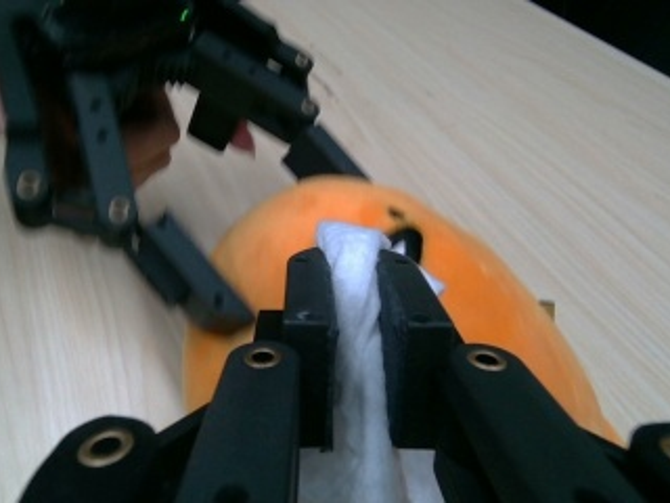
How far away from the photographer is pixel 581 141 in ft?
1.21

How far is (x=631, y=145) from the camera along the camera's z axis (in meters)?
0.37

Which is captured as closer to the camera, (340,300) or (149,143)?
(340,300)

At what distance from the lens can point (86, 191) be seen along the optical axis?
4.81 inches

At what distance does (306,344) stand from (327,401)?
0.034 feet

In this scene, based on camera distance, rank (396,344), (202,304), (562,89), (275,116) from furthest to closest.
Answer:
(562,89) > (275,116) > (202,304) > (396,344)

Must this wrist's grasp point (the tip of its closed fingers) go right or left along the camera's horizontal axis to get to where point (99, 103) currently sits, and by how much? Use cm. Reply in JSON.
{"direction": "left", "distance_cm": 6.9}

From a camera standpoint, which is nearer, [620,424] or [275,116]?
[275,116]

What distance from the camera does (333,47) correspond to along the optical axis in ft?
1.38

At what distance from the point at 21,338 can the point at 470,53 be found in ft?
1.42

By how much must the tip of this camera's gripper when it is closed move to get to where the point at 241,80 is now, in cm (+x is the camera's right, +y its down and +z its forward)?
(-3.3, -6.6, 4.3)

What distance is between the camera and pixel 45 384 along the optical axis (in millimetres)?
187

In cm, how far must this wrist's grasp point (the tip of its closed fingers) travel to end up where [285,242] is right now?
2.1

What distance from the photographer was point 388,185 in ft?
0.99

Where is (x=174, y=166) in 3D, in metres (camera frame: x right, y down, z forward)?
(-0.104, -0.055, 0.288)

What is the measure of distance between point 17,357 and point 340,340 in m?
0.18

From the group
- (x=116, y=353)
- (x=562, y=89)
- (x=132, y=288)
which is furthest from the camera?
(x=562, y=89)

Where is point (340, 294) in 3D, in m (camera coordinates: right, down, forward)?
(0.001, 0.009, 0.094)

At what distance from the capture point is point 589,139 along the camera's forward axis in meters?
0.37

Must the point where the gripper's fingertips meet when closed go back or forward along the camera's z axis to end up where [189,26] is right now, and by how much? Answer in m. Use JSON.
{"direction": "forward", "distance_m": 0.037}

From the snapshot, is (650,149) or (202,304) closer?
(202,304)

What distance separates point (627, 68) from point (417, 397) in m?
0.52

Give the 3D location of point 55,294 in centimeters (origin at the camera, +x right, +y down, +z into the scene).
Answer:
(-13.9, 2.1, 21.5)

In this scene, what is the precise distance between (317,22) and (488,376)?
460 mm

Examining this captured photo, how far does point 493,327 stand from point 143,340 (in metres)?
0.16

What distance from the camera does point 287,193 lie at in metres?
0.15

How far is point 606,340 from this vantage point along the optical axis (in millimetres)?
246
